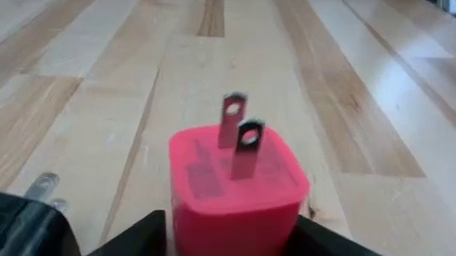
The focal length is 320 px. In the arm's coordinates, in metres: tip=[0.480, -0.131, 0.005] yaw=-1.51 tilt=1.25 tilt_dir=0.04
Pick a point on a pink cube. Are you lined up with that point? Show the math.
Pink cube: at (235, 205)
Spot straight below the gripper: (225, 224)
Gap right in the picture ≈ -0.002 m
Gap up in the picture ≈ -0.021 m (measured in the arm's xy plane; from this camera angle, the point appears above the landing spot)
Picture right, in the arm's axes = (cos(yaw), sin(yaw)) = (cos(-1.51), sin(-1.51)) = (0.061, -0.998)
Picture up, in the arm's axes = (-sin(yaw), cos(yaw)) = (0.998, 0.061)
Move = gap right × picture right + gap up × picture up = -0.002 × (0.061, -0.998) + (-0.021) × (0.998, 0.061) = (-0.021, 0.001) m
New position = tip + move = (0.480, -0.131) + (-0.021, 0.001) = (0.459, -0.130) m
Length of the move = √((-0.021)² + 0.001²) = 0.021 m
Lined up (within 0.02 m)? 0.021 ≥ 0.02, so no
